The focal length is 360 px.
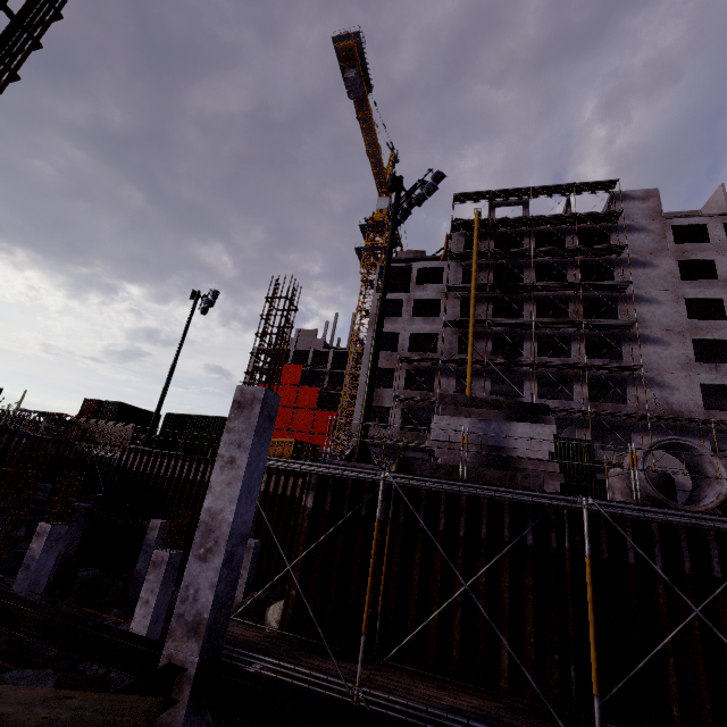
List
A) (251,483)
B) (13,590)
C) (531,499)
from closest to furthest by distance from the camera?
(251,483) < (531,499) < (13,590)

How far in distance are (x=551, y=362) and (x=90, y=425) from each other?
1818 inches

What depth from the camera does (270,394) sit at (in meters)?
6.64

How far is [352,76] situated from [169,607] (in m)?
52.2

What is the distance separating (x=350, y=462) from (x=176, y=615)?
18.6 ft

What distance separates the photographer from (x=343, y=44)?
1635 inches

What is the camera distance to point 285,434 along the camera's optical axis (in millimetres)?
61031

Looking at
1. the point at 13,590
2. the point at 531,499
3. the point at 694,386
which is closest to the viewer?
the point at 531,499

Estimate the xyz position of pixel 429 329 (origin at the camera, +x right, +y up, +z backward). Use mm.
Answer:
(6804, 3431, -37219)

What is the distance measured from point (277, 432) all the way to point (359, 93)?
49.9 metres

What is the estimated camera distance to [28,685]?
10102mm

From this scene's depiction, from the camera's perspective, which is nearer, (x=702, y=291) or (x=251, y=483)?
(x=251, y=483)

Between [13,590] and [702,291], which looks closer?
[13,590]

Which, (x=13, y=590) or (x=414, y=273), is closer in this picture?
(x=13, y=590)

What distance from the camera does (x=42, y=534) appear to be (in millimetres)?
12383

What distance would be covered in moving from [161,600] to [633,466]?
13521 millimetres

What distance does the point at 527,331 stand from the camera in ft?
114

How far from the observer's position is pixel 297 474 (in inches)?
739

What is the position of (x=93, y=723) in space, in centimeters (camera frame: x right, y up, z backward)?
(-278, -370, -374)

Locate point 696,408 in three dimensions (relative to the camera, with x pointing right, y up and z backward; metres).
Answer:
(26.50, -3.57, -28.89)

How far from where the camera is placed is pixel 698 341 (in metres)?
32.0

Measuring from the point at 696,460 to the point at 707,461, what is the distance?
1.05ft

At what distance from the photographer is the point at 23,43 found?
303 centimetres
